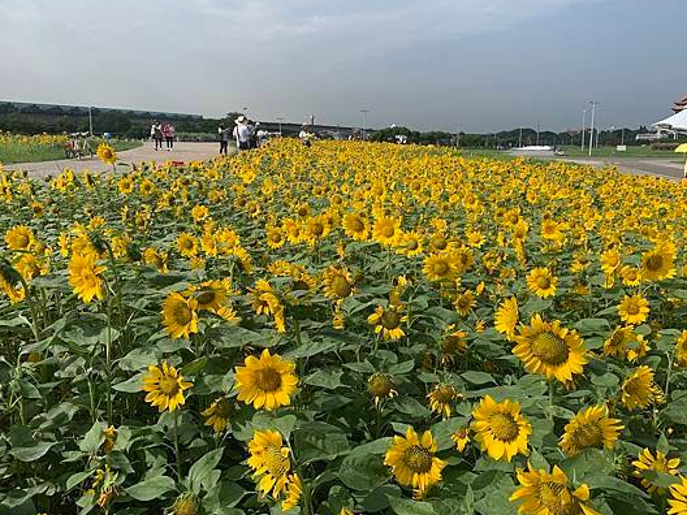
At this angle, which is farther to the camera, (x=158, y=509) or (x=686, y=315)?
(x=686, y=315)

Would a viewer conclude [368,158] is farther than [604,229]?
Yes

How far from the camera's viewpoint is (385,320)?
1.87 meters

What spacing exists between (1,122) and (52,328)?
40.1 m

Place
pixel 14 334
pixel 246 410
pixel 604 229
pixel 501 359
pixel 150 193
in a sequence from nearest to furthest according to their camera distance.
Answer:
pixel 246 410
pixel 501 359
pixel 14 334
pixel 604 229
pixel 150 193

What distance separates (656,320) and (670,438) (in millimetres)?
1075

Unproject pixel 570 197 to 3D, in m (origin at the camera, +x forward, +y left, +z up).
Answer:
(5.61, -2.35, 0.63)

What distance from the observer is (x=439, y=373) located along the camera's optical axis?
182cm

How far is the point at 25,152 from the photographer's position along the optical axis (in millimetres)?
19408

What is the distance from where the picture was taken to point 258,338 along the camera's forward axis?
1617 millimetres

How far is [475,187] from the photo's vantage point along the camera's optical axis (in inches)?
238

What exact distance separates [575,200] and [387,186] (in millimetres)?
1829

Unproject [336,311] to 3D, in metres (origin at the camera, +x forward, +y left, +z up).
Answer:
(2.07, 0.03, -0.20)

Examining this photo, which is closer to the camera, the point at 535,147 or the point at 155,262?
the point at 155,262

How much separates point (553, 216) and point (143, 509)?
384cm

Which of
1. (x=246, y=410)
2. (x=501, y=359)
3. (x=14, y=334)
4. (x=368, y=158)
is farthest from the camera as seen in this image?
(x=368, y=158)

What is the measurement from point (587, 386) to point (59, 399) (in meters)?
1.79

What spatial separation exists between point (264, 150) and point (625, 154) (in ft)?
117

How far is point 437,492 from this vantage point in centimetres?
124

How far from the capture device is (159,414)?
187 centimetres

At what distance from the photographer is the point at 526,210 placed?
4967 millimetres

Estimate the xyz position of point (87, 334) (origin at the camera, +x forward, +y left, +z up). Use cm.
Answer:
(180, 83, -25)

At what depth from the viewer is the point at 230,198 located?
516cm
